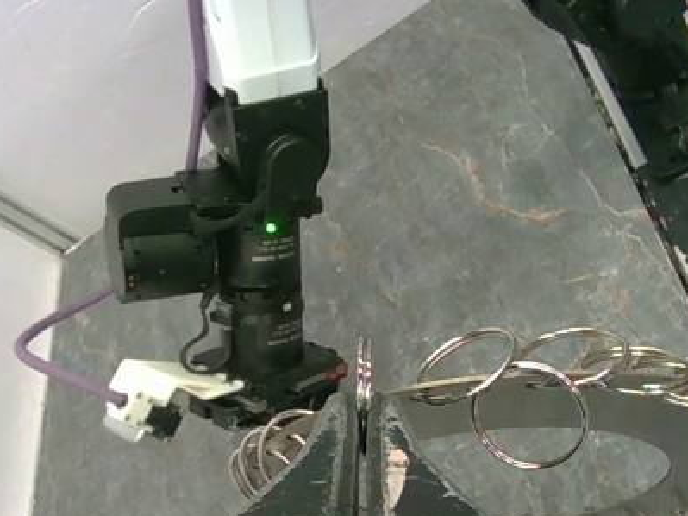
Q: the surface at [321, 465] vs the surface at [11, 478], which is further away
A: surface at [11, 478]
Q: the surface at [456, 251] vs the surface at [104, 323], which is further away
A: surface at [104, 323]
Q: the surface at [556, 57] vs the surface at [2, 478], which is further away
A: surface at [2, 478]
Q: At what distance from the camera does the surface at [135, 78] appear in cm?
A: 90.1
